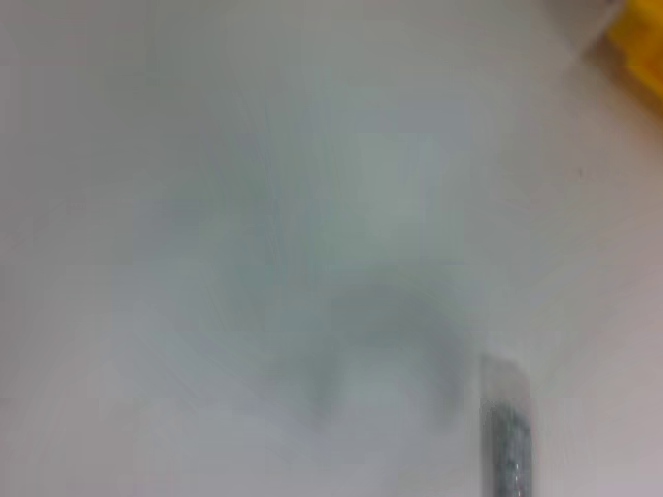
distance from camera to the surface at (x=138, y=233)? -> Maybe 25.4 centimeters.
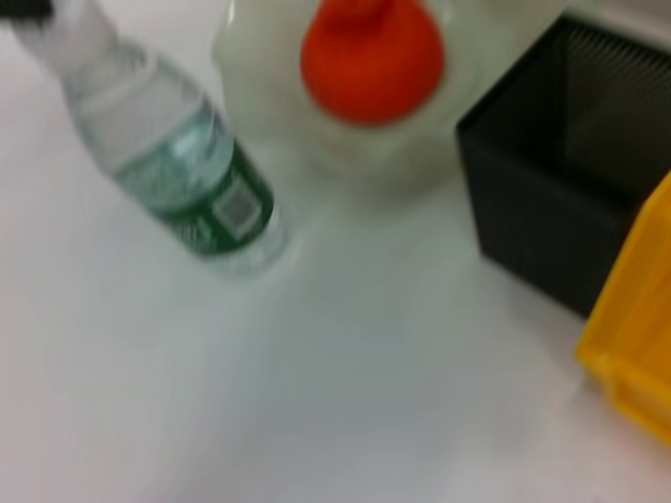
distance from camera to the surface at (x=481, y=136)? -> Maybe 25.2 centimeters.
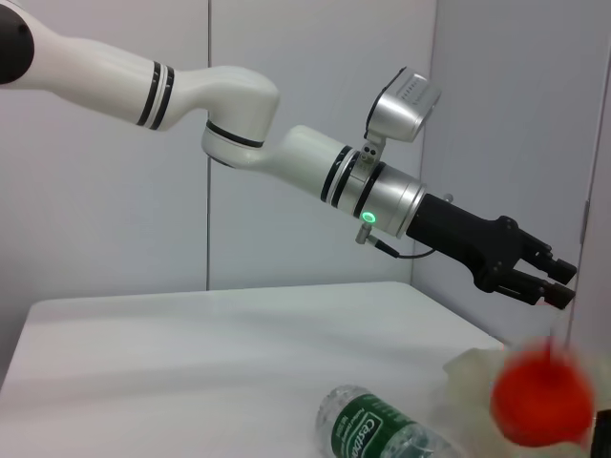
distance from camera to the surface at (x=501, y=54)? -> Maybe 77.0 centimeters.
